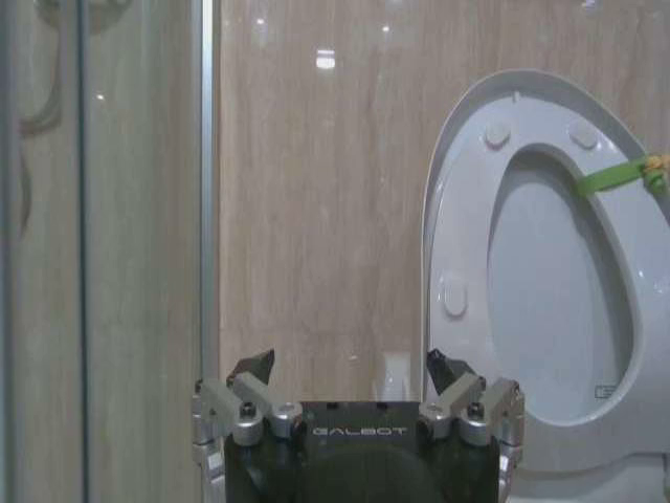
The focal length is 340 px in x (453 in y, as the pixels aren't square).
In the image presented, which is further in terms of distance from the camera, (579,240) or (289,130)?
(289,130)

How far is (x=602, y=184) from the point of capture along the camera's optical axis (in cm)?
48.4

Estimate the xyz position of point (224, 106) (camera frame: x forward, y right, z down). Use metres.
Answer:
(0.750, -0.247, -0.251)

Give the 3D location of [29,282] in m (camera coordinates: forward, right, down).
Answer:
(0.718, -0.648, 0.038)

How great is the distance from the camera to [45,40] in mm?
715

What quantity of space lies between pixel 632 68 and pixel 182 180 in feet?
3.277

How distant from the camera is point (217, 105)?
73.9 cm

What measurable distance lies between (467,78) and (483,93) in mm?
248

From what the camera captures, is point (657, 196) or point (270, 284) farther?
point (270, 284)

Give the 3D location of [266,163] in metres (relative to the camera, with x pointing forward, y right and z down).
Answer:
(0.751, -0.155, -0.156)

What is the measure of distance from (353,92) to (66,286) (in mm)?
690

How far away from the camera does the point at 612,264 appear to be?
495mm

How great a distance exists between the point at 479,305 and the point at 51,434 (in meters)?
0.869

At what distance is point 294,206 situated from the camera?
752mm

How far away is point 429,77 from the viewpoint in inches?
30.10

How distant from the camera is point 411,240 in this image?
0.763m

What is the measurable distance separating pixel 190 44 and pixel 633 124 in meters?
0.976

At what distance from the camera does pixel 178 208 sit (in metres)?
0.704

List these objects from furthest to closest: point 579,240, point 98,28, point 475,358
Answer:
1. point 98,28
2. point 579,240
3. point 475,358

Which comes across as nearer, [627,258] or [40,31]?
[627,258]

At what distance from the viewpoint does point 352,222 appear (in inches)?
29.79

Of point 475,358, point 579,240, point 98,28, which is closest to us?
point 475,358

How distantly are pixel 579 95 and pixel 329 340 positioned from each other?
558mm
